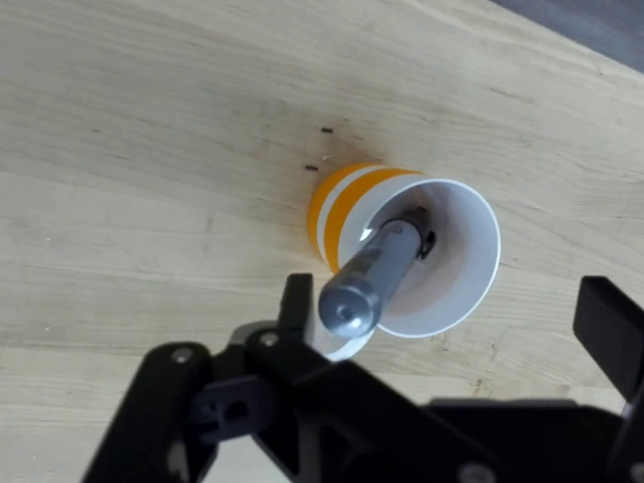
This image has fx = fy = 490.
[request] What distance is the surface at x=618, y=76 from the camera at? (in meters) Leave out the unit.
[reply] 0.314
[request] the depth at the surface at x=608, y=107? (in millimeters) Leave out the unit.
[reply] 318
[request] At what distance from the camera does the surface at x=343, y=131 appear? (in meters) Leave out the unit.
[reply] 0.268
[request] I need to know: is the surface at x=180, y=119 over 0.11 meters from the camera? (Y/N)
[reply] Y
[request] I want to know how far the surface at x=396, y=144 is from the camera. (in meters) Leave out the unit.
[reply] 0.279
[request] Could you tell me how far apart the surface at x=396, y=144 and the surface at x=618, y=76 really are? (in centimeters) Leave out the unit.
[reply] 16.7
